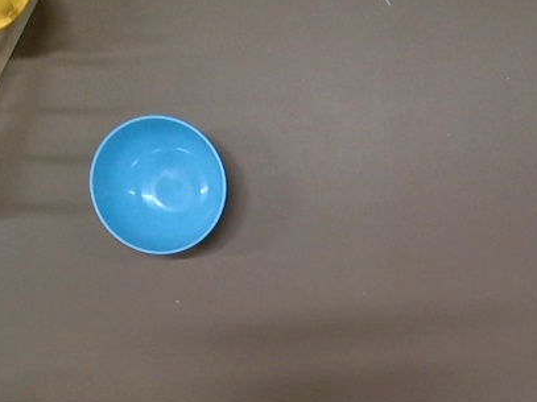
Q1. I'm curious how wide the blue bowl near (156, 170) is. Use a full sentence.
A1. Side to side, the width of the blue bowl near (156, 170) is about 5.1 in.

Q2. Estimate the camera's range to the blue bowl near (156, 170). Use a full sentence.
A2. The blue bowl near (156, 170) has a depth from the camera of 20.8 in.

